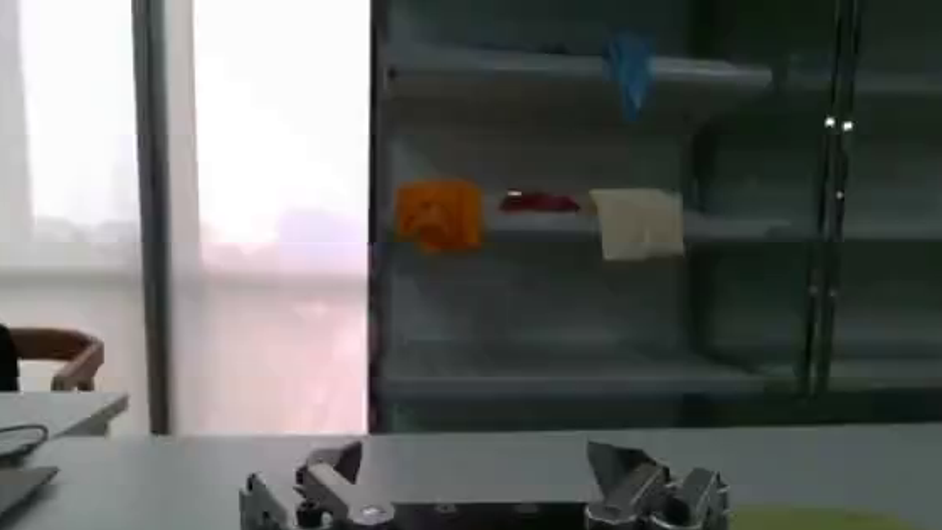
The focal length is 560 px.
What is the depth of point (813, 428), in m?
0.714
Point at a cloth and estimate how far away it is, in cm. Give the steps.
Location: (438, 206)
Endpoints: (397, 216), (481, 216)
Size in the image = 481 - 397 = 84 px
Physical size ≈ 17.8 cm
Distance from the camera = focal length × physical size / size in the image = 560 × 17.8 / 84 = 118.7 cm
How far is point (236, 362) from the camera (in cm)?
175.5
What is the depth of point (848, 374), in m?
1.350
